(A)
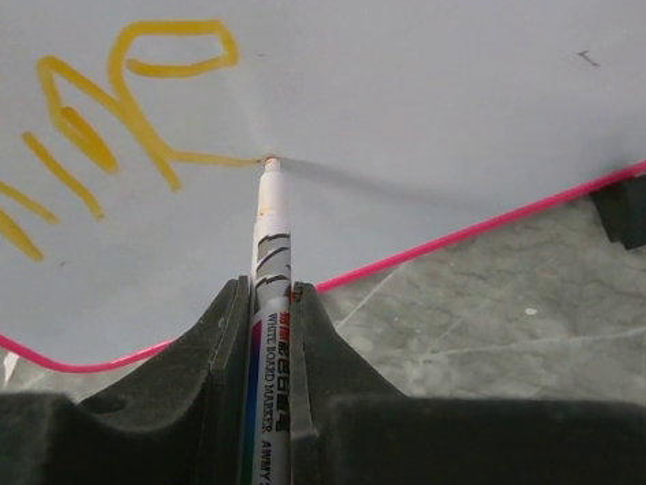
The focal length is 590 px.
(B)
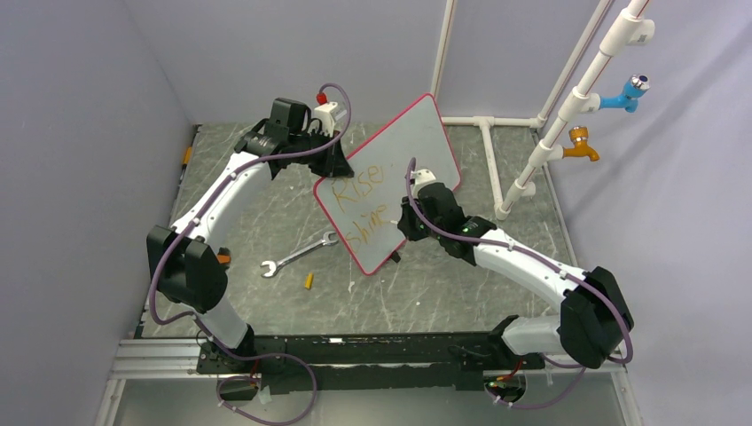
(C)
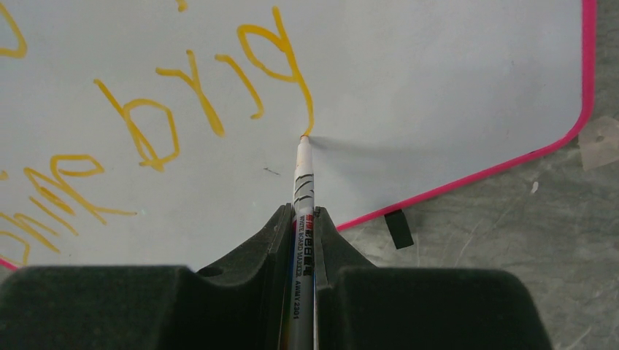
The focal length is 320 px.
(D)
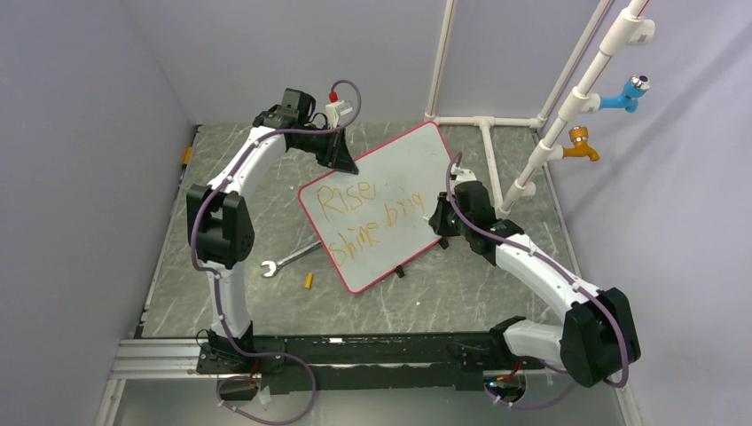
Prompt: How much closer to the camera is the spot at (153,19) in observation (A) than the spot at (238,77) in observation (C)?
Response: 1.0 inches.

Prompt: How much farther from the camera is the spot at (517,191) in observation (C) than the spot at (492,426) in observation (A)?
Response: 7.4 inches.

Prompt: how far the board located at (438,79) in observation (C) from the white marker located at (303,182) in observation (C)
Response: Roughly 3.5 inches.

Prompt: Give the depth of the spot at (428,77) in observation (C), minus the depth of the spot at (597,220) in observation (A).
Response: -3.5 inches.

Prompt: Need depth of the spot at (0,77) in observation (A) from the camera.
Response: Roughly 5.6 inches.

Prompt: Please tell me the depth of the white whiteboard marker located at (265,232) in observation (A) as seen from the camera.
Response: Roughly 6.1 inches.

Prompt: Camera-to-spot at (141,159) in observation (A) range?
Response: Roughly 6.9 inches.

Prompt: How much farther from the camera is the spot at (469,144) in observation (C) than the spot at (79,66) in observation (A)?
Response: 1.5 inches.

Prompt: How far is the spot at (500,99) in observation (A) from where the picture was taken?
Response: Roughly 7.4 inches.

